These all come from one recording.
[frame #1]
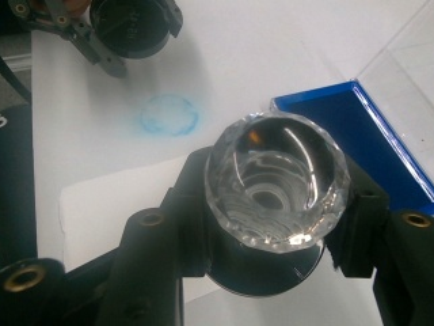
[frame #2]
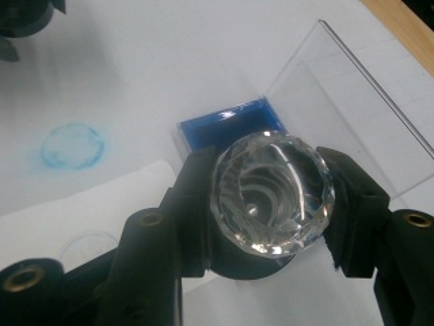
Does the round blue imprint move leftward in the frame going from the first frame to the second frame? Yes.
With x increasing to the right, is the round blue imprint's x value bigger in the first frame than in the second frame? Yes.
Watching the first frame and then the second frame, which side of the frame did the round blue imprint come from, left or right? Right.
